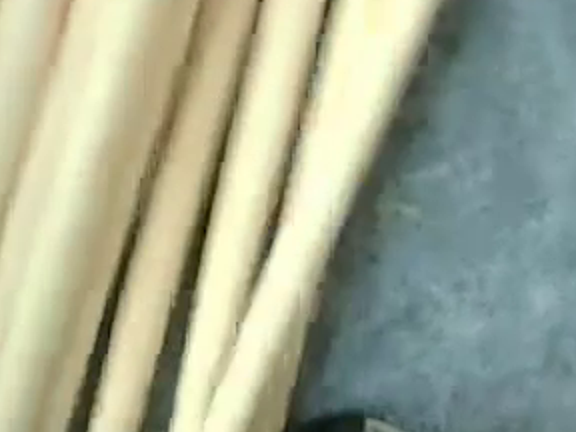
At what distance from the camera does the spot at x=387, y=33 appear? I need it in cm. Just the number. 9.4
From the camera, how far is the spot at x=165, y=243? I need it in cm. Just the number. 10.9
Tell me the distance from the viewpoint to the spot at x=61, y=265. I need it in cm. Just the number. 10.9
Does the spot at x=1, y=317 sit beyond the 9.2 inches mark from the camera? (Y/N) N.
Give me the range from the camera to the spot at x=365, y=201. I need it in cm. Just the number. 10.4
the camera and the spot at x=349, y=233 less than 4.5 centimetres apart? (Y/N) N.
